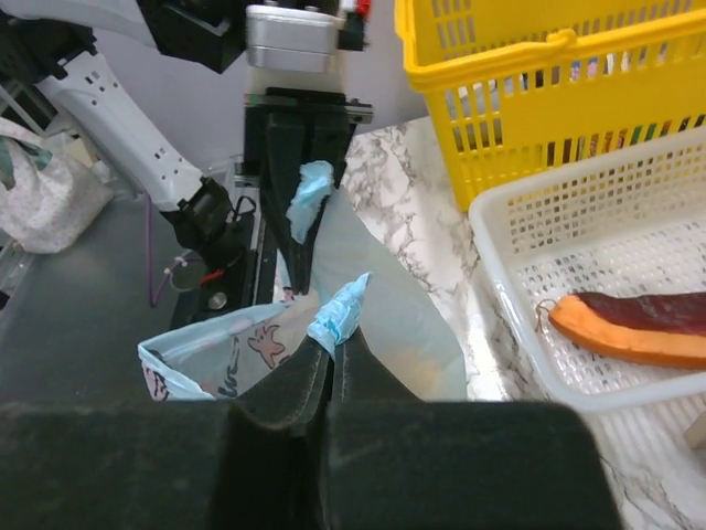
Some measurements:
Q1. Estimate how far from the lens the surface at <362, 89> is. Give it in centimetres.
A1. 79.2 cm

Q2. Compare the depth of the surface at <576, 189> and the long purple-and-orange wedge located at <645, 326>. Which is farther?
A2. the surface at <576, 189>

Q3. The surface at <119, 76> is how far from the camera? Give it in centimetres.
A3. 76.7 cm

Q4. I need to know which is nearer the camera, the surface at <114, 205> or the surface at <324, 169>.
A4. the surface at <324, 169>

